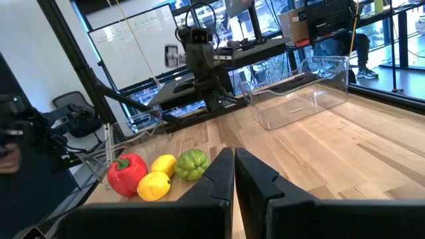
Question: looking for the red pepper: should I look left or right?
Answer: left

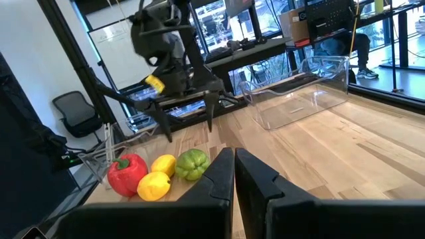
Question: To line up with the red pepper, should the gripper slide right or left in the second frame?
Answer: left

